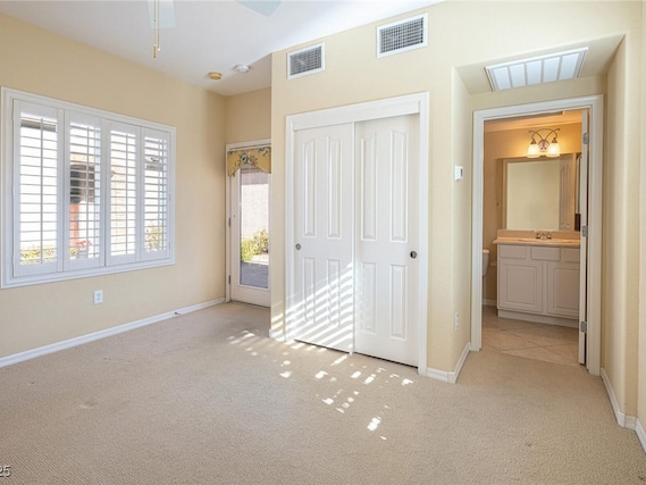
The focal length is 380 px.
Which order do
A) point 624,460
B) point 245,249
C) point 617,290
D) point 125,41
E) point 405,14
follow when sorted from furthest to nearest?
point 245,249
point 125,41
point 405,14
point 617,290
point 624,460

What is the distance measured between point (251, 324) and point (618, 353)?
10.4 ft

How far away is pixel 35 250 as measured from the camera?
3.13 metres

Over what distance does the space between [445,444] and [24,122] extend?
12.7 ft

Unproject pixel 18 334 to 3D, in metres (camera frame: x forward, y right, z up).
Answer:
(3.06, -2.54, -0.77)

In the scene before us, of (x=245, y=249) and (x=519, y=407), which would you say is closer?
(x=519, y=407)

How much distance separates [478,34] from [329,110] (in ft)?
4.01

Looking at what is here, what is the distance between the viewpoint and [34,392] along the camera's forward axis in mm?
2519

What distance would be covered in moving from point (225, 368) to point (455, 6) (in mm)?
3152

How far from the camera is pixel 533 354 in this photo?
3.41 m

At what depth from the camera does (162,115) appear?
4192mm

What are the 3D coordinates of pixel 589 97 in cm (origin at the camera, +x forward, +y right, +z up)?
(295, 203, 111)

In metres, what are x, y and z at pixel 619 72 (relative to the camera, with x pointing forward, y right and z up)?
(2.39, 1.82, 1.05)

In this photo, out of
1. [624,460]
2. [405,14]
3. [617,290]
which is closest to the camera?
[624,460]

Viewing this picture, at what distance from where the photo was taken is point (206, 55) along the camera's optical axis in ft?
12.0

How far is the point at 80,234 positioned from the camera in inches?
136

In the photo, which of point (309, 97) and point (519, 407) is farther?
point (309, 97)

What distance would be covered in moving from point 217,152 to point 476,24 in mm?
3405

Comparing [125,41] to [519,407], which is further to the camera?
[125,41]

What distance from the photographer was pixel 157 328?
13.0ft

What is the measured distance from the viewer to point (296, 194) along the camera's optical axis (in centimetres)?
352

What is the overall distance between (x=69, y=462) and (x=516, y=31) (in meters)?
3.55

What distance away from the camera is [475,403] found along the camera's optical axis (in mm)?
2482
